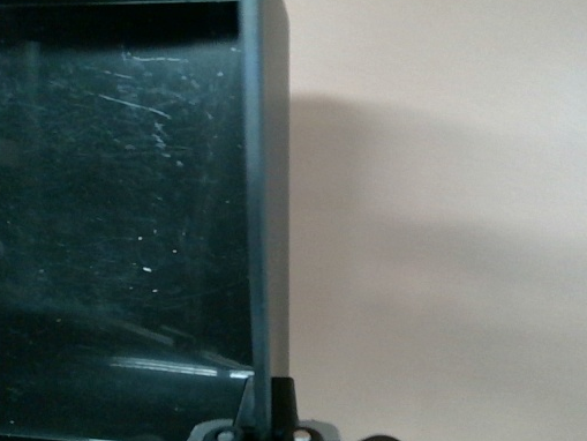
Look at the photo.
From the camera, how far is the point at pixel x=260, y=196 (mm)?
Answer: 110
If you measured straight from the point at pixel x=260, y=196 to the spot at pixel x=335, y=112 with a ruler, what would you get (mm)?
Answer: 221
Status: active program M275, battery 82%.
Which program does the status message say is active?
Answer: M275
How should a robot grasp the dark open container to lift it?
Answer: Grip its side wall firmly from above and lift slowly, keeping it level.
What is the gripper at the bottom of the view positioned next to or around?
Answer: The gripper is at the side wall of the dark container.
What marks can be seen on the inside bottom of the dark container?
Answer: Light scratches and small white specks
